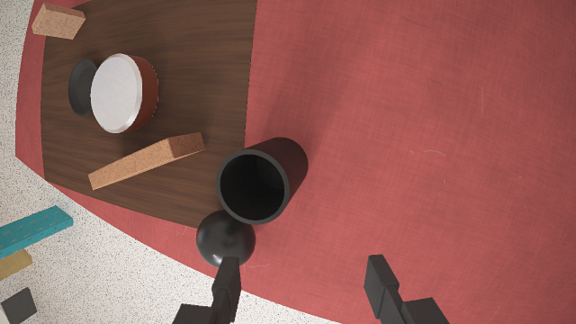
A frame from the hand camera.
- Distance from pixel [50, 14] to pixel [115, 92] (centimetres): 16.3
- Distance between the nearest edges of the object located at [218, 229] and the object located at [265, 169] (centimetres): 2.9
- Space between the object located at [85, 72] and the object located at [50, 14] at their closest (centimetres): 5.2
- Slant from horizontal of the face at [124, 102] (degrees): 0
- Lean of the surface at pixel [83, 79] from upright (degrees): 89
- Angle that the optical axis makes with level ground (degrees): 74
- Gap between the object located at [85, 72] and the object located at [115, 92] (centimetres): 0.9
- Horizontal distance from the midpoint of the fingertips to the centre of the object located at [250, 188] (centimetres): 5.9
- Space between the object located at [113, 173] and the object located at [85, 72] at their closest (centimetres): 8.0
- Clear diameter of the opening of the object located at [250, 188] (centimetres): 4.5
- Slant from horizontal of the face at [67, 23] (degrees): 90
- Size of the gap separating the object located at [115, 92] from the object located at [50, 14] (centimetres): 11.4
